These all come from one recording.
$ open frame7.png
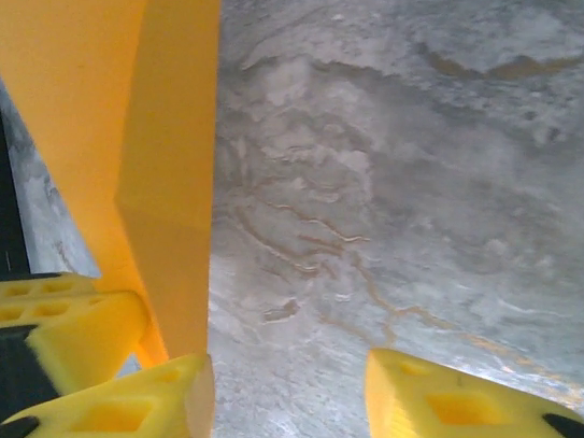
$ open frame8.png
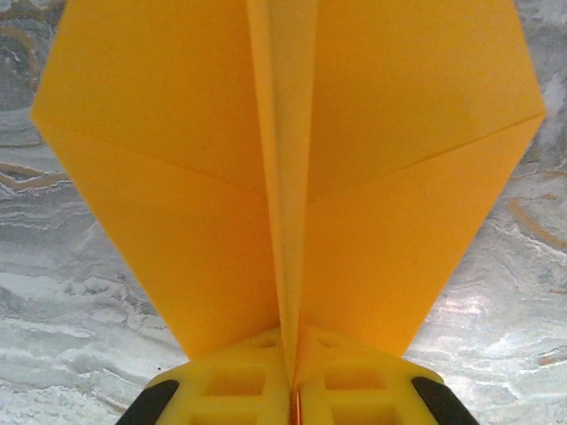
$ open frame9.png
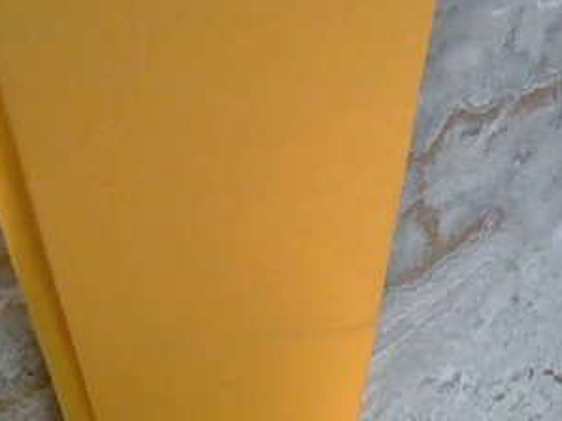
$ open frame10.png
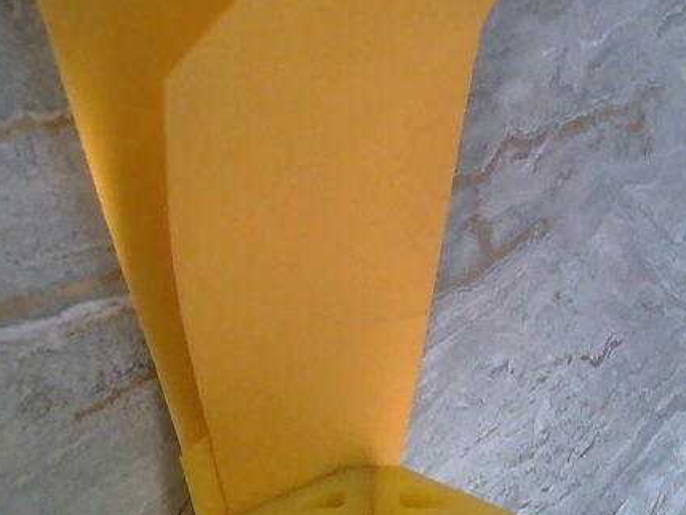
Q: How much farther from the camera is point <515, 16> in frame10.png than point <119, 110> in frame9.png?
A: 0.031 m
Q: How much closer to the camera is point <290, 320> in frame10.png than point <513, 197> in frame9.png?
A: 0.041 m
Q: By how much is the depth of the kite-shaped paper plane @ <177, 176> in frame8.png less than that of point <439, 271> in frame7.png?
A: 0.049 m
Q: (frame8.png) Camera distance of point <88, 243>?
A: about 0.099 m
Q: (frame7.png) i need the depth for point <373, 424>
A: about 0.089 m
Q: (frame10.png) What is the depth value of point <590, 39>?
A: about 0.111 m
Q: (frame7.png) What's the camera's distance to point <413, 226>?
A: about 0.128 m
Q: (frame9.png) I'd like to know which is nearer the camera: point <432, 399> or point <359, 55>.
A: point <359, 55>
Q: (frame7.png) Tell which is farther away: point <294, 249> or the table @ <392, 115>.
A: point <294, 249>
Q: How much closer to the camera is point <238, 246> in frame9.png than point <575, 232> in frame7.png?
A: 0.023 m
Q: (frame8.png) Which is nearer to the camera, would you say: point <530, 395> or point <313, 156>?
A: point <313, 156>
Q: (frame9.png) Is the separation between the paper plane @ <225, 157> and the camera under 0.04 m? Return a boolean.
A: false
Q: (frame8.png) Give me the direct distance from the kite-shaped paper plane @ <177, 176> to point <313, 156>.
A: about 0.029 m
